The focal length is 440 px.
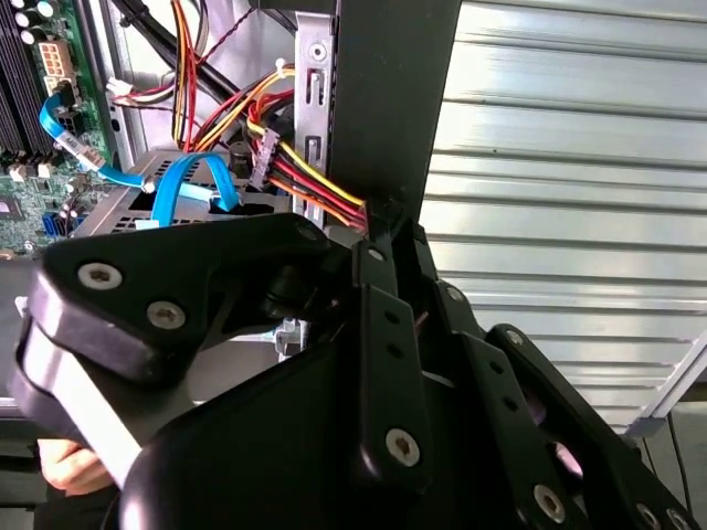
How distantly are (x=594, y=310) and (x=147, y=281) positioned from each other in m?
0.484

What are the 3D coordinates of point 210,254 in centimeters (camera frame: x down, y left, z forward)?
(-0.2, 2.9, 9.1)

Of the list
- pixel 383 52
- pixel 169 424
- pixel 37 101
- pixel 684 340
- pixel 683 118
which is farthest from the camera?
pixel 684 340

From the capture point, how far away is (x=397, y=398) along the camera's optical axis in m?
0.075

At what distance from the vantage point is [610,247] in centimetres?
41.2

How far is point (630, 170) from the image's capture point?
363 mm

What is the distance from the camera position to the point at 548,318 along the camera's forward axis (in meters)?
0.463

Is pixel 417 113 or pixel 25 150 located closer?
pixel 417 113

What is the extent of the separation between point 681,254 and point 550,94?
0.230 m

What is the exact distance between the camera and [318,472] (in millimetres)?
64

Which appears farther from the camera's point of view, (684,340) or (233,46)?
(684,340)

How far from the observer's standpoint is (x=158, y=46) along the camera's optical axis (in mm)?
238

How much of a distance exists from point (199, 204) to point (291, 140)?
4.97 inches

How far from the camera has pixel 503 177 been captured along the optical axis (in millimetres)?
363

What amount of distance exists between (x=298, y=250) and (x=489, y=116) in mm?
273

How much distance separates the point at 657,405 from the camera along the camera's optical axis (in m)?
0.565

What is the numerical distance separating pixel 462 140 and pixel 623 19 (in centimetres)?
13.0

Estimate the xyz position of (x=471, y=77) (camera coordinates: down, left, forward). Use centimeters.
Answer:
(-13.4, -8.6, 31.4)

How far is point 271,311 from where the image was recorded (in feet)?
0.369

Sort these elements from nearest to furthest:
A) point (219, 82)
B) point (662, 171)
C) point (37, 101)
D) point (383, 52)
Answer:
point (383, 52), point (219, 82), point (37, 101), point (662, 171)

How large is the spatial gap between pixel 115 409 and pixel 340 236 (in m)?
0.112

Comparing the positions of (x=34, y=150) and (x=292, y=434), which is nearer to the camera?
(x=292, y=434)

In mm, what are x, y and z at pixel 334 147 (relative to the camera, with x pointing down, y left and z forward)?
(-40, 6, 152)
